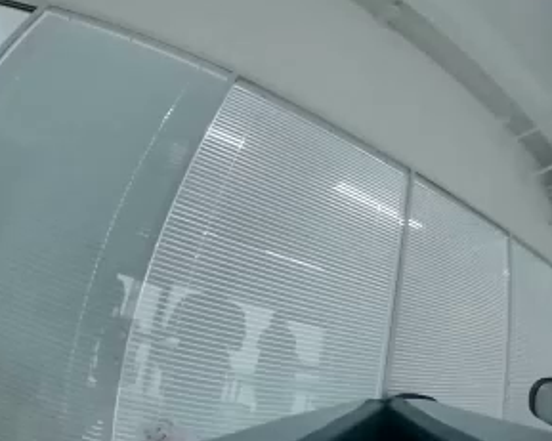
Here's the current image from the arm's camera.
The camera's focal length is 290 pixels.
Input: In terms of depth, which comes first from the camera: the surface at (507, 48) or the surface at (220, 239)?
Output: surface at (220, 239)
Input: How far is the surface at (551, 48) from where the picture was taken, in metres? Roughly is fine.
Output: 1.4
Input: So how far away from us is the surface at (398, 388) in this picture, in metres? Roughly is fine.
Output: 1.1
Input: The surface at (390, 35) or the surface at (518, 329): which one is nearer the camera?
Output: surface at (518, 329)
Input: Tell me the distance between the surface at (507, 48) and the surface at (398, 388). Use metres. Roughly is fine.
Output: 2.6
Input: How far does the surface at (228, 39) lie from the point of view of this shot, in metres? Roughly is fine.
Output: 1.5
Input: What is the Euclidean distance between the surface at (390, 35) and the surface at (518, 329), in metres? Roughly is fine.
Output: 2.5
